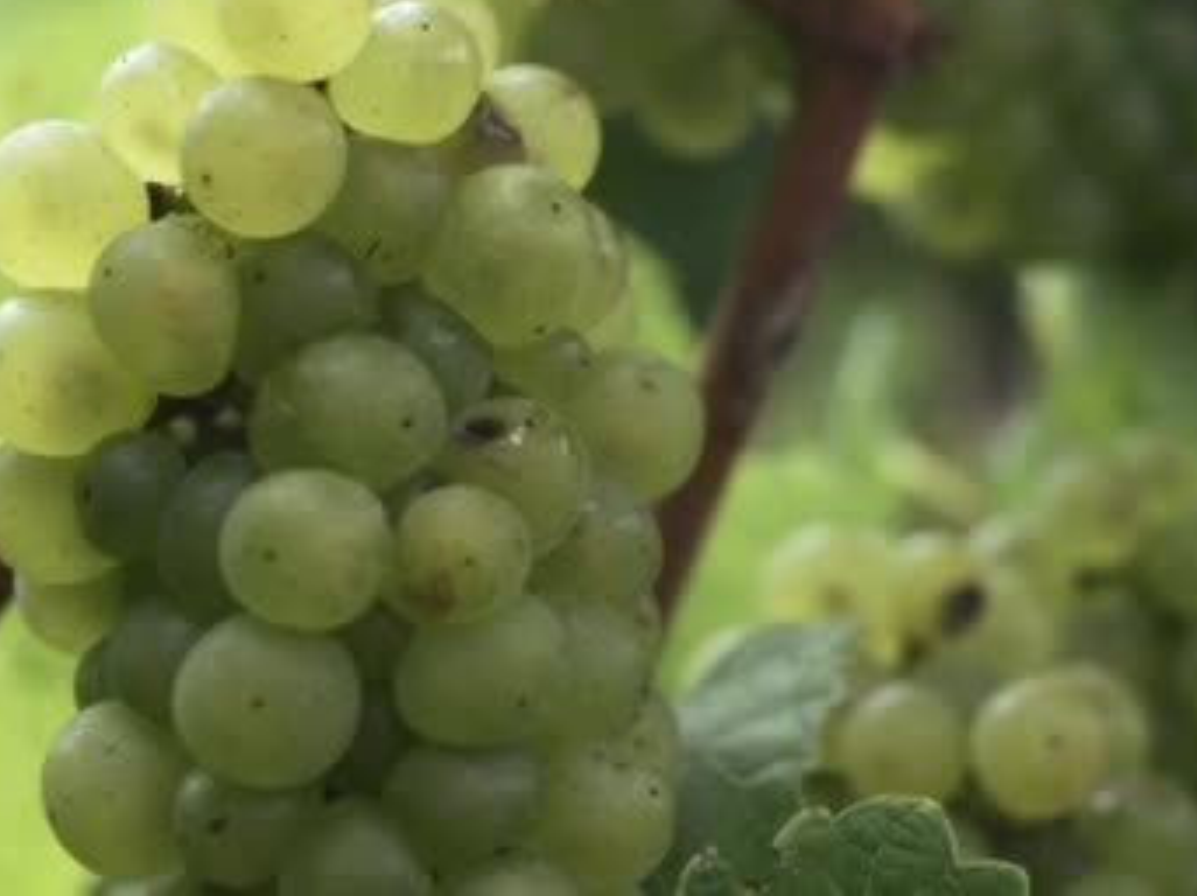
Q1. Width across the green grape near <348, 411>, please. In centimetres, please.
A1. about 1.4cm

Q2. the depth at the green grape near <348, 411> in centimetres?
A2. about 33.8cm

